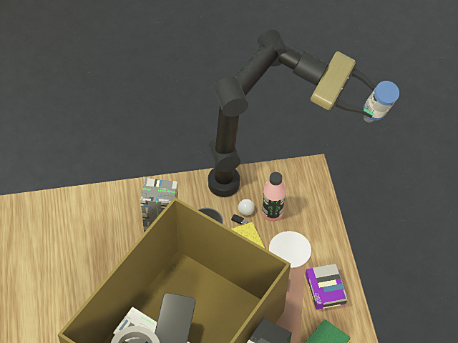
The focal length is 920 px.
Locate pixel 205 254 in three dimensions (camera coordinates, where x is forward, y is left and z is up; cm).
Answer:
(212.8, 5.6, -19.3)

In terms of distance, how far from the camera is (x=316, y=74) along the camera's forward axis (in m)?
2.213

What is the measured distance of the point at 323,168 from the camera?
2.350 meters

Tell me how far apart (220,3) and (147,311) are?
1997 millimetres

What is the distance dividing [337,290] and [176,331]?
1.291 feet

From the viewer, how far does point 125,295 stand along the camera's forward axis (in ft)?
6.679

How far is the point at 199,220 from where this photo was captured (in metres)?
2.023

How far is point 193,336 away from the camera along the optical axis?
206.8 centimetres

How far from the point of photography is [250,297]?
2.127 metres

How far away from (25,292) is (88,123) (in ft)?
4.540

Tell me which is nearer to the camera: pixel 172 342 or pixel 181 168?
pixel 172 342

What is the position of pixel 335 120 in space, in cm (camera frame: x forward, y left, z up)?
(346.2, -40.3, 19.3)

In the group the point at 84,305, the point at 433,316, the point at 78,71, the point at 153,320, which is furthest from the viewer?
the point at 78,71

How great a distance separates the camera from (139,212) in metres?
2.263

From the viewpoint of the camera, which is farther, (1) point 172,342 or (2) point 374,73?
(2) point 374,73

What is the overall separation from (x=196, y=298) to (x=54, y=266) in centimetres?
34.6

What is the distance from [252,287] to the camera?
210.4 centimetres

